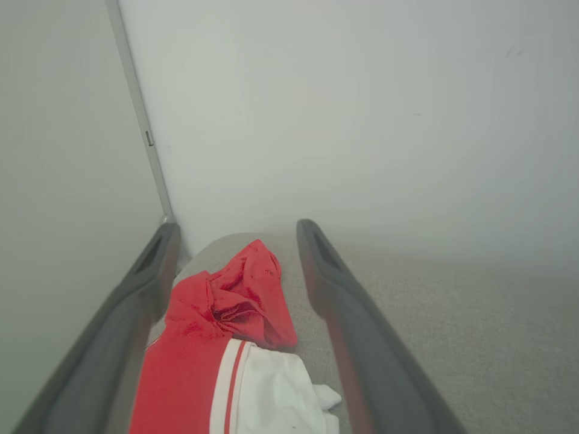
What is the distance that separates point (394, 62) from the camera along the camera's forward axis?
1.591 ft

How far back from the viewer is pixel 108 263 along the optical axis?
1.960 feet

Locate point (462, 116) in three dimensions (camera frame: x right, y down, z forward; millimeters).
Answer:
(274, -161, 490)

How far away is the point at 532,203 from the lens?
515 millimetres

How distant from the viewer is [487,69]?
45.3cm

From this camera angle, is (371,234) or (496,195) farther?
(371,234)

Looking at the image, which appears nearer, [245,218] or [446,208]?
[446,208]

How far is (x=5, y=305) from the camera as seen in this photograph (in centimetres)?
40.7

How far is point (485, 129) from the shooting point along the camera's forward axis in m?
0.489

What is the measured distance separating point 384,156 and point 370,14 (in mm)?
232

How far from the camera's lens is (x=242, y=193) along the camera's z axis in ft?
2.280

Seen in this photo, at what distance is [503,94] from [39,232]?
0.782 m

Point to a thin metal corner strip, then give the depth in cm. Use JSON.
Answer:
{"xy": [142, 121], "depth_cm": 66.9}

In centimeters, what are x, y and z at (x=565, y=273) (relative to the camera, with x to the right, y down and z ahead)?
(47.5, 9.7, 54.6)

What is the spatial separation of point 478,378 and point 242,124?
0.551 metres

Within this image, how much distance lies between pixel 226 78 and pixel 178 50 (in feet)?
0.420

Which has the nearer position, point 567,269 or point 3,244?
point 3,244

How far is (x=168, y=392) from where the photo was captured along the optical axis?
222 mm
